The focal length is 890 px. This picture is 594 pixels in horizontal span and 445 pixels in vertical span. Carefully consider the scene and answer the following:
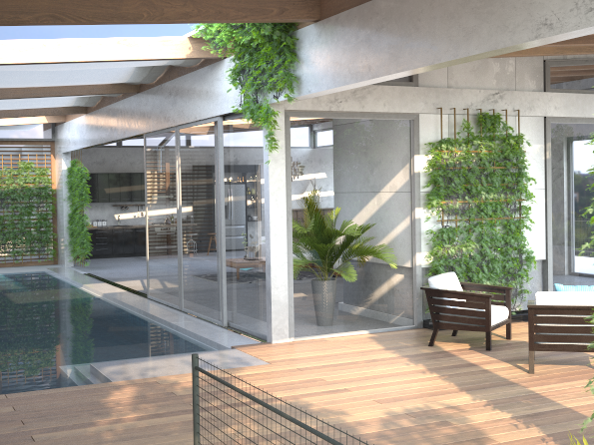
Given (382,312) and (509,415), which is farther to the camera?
(382,312)

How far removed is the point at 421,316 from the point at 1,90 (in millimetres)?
7632

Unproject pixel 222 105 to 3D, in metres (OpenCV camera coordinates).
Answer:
(-0.95, -1.49, 11.28)

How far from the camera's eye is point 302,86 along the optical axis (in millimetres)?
9087

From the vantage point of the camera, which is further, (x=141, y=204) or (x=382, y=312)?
(x=141, y=204)

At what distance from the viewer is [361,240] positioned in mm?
10578

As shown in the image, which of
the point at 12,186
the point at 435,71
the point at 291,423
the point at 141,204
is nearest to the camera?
the point at 291,423

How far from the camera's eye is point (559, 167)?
38.8ft

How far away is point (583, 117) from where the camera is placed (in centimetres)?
1191

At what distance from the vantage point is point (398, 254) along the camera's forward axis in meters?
10.8

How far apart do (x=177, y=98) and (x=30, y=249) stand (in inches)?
408

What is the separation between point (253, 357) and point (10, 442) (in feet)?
11.0

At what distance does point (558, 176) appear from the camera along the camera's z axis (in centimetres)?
1183

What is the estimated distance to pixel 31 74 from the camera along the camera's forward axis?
12727 millimetres

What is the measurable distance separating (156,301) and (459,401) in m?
7.98

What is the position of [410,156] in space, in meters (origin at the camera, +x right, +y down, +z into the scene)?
(1.40, -0.82, 10.83)

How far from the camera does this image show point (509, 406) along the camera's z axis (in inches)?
274

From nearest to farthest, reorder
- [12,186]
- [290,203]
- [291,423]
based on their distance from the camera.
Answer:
[291,423]
[290,203]
[12,186]

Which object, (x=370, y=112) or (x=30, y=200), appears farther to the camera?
(x=30, y=200)

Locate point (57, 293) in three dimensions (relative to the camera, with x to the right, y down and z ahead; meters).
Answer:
(-4.37, 1.30, 16.33)

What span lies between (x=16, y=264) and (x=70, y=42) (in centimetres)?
1277

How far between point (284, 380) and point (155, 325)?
4.48 meters

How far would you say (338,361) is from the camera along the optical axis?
8928 mm
